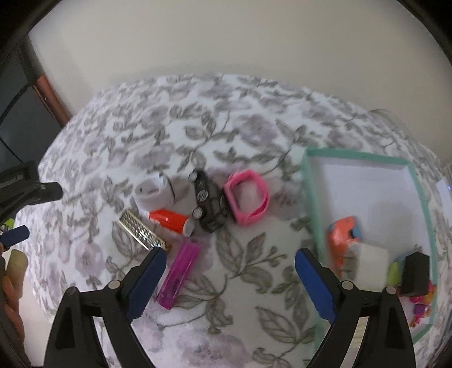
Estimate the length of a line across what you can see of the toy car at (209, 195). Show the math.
Actual size ≈ 5.9 cm
Endpoints: (207, 175), (213, 231)
Apparent size = √((213 − 207)² + (231 − 175)²) = 56 px
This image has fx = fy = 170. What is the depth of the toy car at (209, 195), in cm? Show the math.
Distance = focal length × actual size / apparent size = 170 × 5.9 / 56 = 17.9 cm
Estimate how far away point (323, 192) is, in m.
0.194
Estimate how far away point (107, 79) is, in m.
0.457
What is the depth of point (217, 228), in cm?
18.6
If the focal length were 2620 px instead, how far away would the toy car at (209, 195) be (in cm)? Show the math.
Distance = focal length × actual size / apparent size = 2620 × 5.9 / 56 = 276.0 cm
